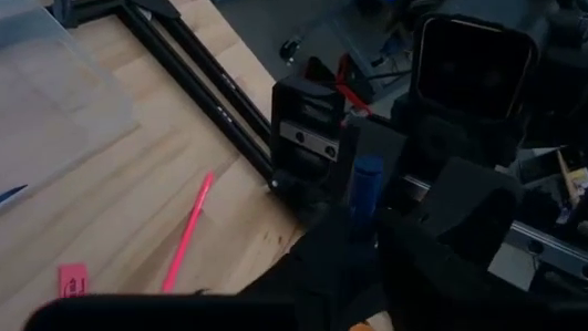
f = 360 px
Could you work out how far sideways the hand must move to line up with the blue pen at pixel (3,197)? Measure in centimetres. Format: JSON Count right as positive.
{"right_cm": -29.6}
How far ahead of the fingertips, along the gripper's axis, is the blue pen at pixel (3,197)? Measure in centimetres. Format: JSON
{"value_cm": 18.1}
